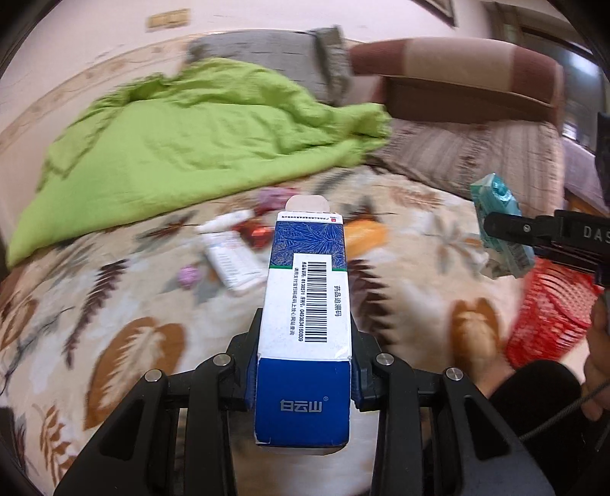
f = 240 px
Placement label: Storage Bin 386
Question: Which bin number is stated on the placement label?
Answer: Bin 386

Question: i need the depth for the small purple paper ball at [189, 276]
Answer: 0.276 m

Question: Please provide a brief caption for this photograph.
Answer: Gripper holding a carton above a bed

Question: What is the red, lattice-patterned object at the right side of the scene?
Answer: A red plastic basket

Question: From this vantage point, how far off is the grey pillow at [275, 57]?
Answer: 0.649 m

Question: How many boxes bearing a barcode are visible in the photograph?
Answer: There is one box bearing a barcode.

